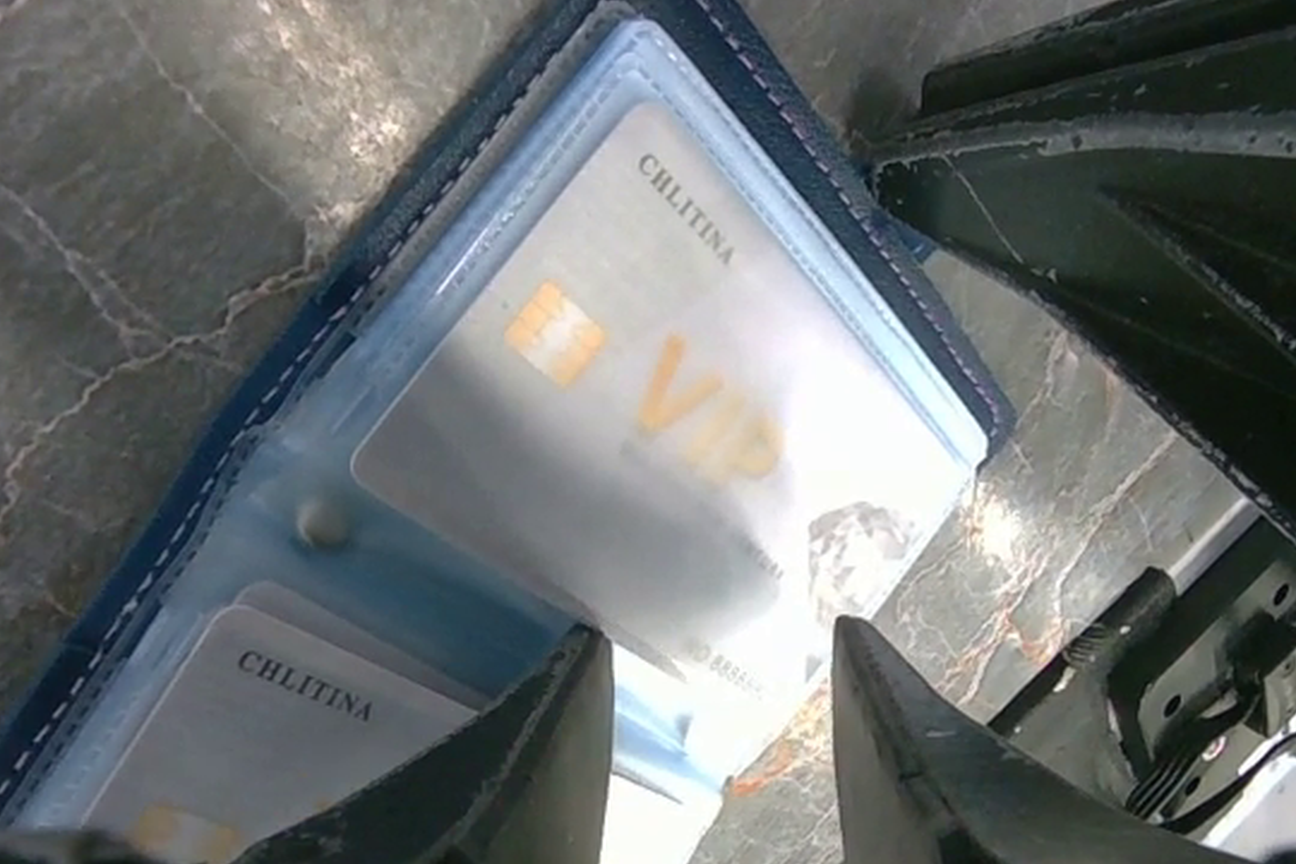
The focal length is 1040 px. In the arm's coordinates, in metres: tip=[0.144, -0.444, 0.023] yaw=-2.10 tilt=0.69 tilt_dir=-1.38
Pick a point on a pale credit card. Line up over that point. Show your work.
Pale credit card: pixel (654, 438)
Spot straight below the gripper: (700, 626)
Error right in the picture: about -0.007 m
Error up in the picture: about 0.032 m
Picture right, in the arm's axes = (cos(yaw), sin(yaw)) = (cos(-2.10), sin(-2.10)) = (-0.505, -0.863)
Picture up, in the arm's axes = (-sin(yaw), cos(yaw)) = (0.863, -0.505)
Move = error right * picture right + error up * picture up = -0.007 * (-0.505, -0.863) + 0.032 * (0.863, -0.505) = (0.031, -0.010) m
Goal = tip + move = (0.144, -0.444) + (0.031, -0.010) = (0.175, -0.454) m
Length of the move = sqrt(0.031^2 + (-0.010)^2) = 0.033 m
Lined up to begin with (within 0.02 m)? 0.033 >= 0.02, so no
